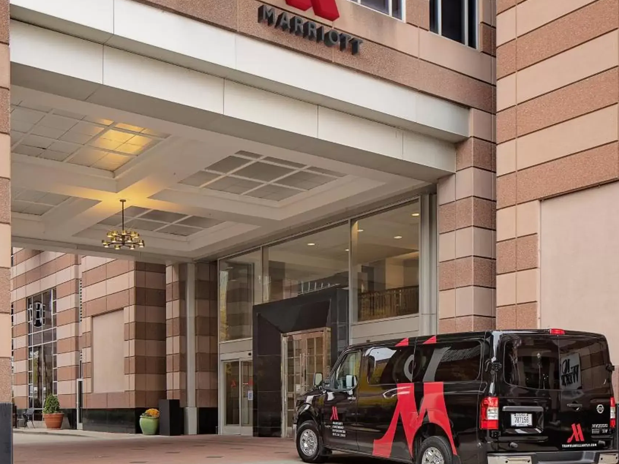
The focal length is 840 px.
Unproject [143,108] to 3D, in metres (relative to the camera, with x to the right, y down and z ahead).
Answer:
(-2.88, -2.13, 14.56)

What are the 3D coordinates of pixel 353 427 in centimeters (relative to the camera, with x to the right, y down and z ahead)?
(66, 295, 1266)

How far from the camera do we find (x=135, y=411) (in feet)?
94.9

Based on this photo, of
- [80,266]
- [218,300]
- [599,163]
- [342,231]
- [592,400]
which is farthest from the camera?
[80,266]

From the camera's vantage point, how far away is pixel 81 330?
3414 centimetres

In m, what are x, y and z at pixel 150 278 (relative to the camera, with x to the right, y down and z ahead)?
(-5.68, 1.66, 29.72)

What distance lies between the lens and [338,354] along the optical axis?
21280mm

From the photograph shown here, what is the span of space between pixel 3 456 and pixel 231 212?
12.2m

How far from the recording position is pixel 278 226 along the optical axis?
23.9 meters

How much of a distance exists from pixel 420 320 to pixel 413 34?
6.32m

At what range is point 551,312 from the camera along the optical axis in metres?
16.3

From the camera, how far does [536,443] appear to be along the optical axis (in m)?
10.3

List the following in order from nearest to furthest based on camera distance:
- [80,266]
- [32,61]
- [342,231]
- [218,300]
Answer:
[32,61]
[342,231]
[218,300]
[80,266]

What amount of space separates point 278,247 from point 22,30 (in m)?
13.4

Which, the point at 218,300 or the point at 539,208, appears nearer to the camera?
the point at 539,208

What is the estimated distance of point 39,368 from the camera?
127 ft

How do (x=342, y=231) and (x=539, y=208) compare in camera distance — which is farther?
(x=342, y=231)

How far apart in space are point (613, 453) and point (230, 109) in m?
8.97

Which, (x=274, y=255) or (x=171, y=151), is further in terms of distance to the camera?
(x=274, y=255)

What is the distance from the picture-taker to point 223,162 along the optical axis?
753 inches

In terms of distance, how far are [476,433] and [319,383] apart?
4108 mm

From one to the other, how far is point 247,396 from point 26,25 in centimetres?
1588

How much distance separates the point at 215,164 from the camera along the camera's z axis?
63.0 feet
